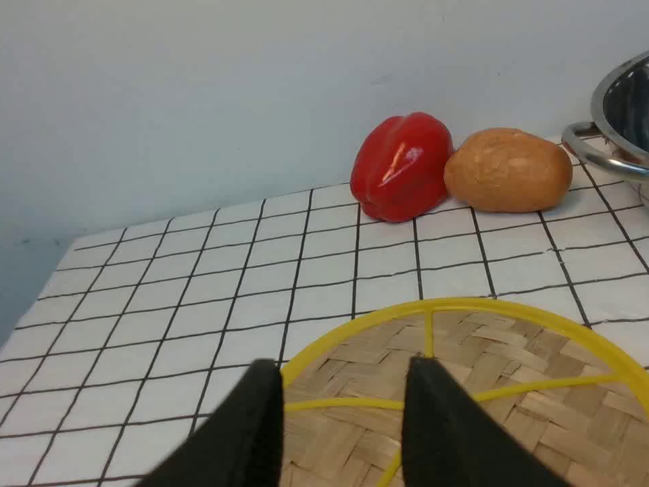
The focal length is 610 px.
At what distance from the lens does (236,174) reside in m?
0.592

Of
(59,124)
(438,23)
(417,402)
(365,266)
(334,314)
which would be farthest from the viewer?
(59,124)

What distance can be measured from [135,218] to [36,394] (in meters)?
0.239

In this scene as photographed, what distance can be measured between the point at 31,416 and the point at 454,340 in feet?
0.915

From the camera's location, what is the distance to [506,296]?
0.393 meters

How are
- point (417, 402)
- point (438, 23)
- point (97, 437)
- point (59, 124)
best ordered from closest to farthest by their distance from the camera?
point (417, 402) < point (97, 437) < point (438, 23) < point (59, 124)

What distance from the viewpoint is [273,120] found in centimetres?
56.0

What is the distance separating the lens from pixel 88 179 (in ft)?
1.959

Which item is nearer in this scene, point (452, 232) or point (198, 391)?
point (198, 391)

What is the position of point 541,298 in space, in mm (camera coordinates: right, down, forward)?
(137, 35, 384)

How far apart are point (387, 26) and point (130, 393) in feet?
1.145

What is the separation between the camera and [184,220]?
0.600 meters

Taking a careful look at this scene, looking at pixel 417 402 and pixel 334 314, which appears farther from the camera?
pixel 334 314

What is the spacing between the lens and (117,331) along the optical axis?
46.5 cm

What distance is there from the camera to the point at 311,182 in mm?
596

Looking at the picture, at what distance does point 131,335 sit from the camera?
1.493ft

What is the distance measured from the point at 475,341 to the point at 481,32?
0.980ft

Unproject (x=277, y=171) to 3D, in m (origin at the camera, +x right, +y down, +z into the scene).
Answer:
(-0.045, -0.070, 0.590)

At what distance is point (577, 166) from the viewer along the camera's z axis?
0.511 m

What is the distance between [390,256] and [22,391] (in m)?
0.279

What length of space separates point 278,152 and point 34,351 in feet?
0.880

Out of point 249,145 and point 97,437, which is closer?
point 97,437

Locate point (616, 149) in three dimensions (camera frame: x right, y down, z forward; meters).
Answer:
(0.182, -0.059, 0.381)
